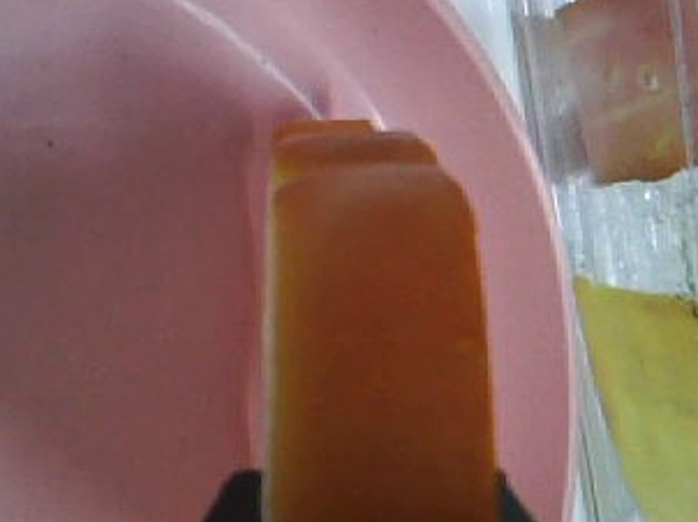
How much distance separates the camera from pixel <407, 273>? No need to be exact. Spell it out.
Eighty-seven millimetres

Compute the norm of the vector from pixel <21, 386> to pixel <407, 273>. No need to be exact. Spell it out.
One hundred sixteen millimetres

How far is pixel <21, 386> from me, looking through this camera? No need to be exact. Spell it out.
One hundred eighty-six millimetres

